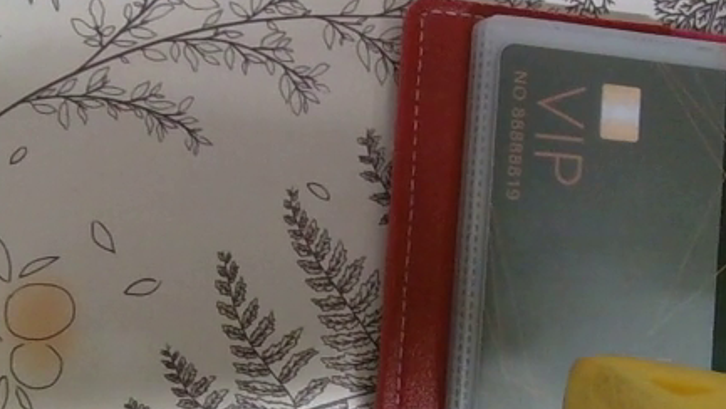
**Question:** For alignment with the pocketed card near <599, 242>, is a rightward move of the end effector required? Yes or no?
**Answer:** Yes

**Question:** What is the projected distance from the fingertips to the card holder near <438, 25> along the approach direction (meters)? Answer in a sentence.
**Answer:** The gripper's remaining advance to be level with the card holder near <438, 25> is 0.056 m.

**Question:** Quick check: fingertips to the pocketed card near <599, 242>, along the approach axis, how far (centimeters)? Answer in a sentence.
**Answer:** Projected onto the approach axis, the distance from the fingertips to the pocketed card near <599, 242> comes to 3.6 cm.

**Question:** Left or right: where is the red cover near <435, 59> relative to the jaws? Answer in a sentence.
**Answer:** Measured against the claw, the red cover near <435, 59> lies right.

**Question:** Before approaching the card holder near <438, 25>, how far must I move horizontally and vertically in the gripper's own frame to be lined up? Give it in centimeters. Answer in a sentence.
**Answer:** Aligning the claw with the card holder near <438, 25> in the end effector's frame takes 2.9 cm right and 3.7 cm up.

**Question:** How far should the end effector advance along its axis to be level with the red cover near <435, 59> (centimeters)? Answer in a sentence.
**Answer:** Looking down the gripper's axis, the fingertips are behind the red cover near <435, 59> by 5.3 cm.

